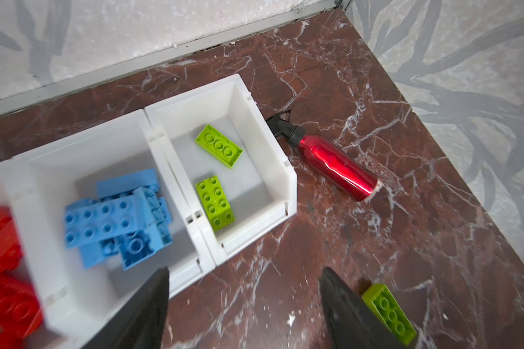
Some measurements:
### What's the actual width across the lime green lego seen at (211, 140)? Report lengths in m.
0.032

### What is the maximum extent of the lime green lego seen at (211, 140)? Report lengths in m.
0.064

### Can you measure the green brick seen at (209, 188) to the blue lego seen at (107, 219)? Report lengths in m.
0.119

